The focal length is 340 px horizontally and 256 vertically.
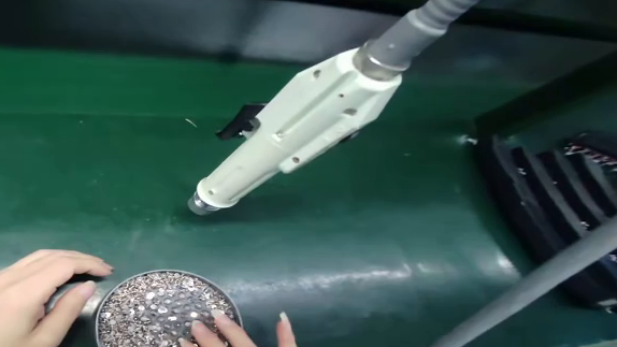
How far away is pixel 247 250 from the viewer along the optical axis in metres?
0.33

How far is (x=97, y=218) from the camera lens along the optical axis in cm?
26.0

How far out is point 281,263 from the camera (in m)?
0.34

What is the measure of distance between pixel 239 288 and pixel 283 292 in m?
0.04

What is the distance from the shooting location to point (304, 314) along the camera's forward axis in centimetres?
32.0

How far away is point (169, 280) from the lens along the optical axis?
24.9cm

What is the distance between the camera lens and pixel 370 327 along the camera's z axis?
0.36m

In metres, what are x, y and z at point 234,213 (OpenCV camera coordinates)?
(-0.063, 0.048, 0.351)

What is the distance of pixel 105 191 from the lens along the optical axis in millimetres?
279

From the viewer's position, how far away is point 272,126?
20.6cm

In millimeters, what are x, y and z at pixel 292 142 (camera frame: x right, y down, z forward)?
(-8, -21, 205)

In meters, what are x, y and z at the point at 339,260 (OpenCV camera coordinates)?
(0.035, 0.115, 0.386)

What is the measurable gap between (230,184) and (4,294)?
17.3 centimetres

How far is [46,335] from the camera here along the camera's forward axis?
0.14 m
